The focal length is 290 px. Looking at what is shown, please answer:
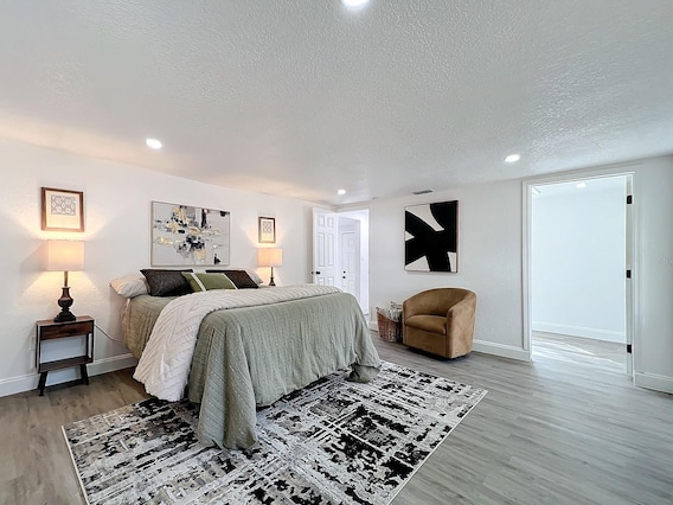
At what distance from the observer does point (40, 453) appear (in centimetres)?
170

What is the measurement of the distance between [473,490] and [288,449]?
1083 mm

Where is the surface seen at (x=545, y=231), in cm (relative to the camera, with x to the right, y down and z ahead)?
(363, -35, 526)

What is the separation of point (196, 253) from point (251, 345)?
239 centimetres

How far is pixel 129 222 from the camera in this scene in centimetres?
330

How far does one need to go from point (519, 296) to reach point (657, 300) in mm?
1171

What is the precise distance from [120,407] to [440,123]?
3.51m

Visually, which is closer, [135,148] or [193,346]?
[193,346]

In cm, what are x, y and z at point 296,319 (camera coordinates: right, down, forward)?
(-34, 56, 238)

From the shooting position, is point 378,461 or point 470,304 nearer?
point 378,461

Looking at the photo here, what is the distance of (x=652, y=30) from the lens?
4.74 feet

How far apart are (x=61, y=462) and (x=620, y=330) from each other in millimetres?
6611

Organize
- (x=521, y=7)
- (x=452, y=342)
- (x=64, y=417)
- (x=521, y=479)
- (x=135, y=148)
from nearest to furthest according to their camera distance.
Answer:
(x=521, y=7) → (x=521, y=479) → (x=64, y=417) → (x=135, y=148) → (x=452, y=342)

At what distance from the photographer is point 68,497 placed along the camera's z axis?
1378mm

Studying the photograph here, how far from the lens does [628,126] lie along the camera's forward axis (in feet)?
7.96

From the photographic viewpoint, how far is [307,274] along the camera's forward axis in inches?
212

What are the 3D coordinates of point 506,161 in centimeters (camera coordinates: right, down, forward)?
(183, -97, 327)

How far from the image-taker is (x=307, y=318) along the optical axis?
97.0 inches

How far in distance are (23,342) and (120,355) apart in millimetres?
837

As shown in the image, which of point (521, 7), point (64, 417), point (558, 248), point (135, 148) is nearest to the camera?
point (521, 7)

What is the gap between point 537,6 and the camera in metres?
1.29

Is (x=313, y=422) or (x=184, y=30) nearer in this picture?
(x=184, y=30)

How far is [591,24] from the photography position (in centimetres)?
140
